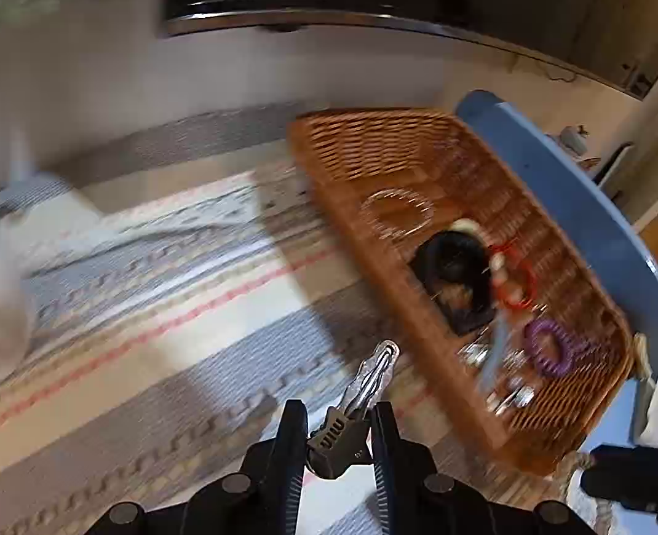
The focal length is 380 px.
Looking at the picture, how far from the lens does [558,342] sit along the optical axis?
26.6cm

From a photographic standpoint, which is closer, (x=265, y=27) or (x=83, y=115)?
(x=265, y=27)

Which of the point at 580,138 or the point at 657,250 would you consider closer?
the point at 580,138

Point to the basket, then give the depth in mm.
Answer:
(345,152), 304 mm

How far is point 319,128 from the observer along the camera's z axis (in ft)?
0.890

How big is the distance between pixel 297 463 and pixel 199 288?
17.6cm

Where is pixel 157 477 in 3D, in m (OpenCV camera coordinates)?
(-0.097, 0.112, 0.169)

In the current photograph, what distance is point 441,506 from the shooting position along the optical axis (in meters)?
0.066

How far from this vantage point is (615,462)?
11.8 cm

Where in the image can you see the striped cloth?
[99, 336]

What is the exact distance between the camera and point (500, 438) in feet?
0.515

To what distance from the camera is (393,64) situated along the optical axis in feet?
1.191

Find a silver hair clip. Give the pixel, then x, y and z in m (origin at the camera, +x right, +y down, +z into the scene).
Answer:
[355, 410], at (0.009, 0.047, 0.118)

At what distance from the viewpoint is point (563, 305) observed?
274 millimetres

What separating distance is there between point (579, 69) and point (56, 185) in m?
0.542

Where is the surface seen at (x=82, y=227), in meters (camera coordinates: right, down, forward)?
(-0.178, -0.034, 0.232)

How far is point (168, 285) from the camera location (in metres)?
0.238

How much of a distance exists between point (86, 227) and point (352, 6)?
0.225 m

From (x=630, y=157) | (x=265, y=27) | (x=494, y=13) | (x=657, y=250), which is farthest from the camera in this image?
(x=657, y=250)
